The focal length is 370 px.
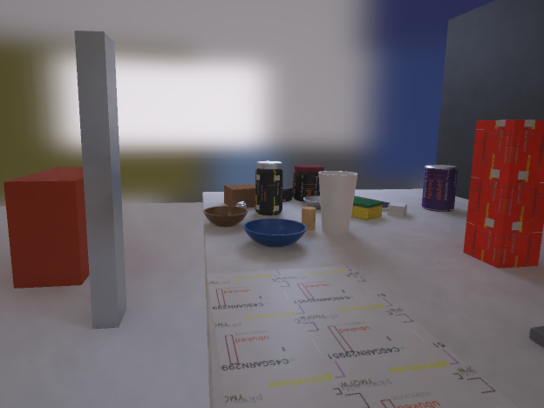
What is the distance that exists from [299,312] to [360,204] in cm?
46.6

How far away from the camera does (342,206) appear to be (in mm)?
698

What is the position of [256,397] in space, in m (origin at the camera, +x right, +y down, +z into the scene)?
(-0.012, 0.144, 0.284)

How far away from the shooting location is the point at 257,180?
84.2 centimetres

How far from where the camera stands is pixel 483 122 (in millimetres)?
571

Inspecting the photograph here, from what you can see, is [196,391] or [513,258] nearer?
[513,258]

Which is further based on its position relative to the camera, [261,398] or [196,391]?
[196,391]

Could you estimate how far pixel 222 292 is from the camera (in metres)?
0.455

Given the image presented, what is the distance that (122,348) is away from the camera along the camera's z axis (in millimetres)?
1749

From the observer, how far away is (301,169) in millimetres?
1002

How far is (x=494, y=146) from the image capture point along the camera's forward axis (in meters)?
0.554

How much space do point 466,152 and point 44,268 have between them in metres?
2.444

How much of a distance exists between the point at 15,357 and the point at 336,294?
1812mm

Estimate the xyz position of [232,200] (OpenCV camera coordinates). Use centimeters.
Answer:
(-9.9, -1.1, 91.1)

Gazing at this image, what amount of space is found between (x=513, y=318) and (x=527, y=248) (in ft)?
0.650

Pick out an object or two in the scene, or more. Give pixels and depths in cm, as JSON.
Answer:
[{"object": "bowl", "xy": [225, 219], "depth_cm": 72.1}, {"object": "cup", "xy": [336, 200], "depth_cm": 69.4}, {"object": "cylinder", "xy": [309, 217], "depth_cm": 73.0}]

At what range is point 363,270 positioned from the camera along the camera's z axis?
538 millimetres

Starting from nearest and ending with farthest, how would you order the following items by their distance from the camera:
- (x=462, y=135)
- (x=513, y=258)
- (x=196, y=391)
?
(x=513, y=258)
(x=462, y=135)
(x=196, y=391)
